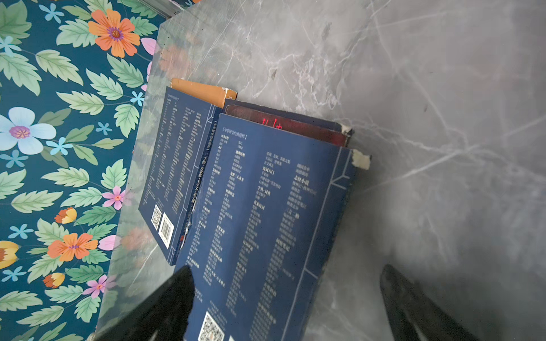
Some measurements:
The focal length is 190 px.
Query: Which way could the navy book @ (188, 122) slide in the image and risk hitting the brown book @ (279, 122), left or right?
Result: right
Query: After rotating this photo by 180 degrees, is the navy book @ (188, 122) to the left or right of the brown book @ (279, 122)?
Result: right
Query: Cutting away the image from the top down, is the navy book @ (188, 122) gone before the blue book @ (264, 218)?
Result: yes
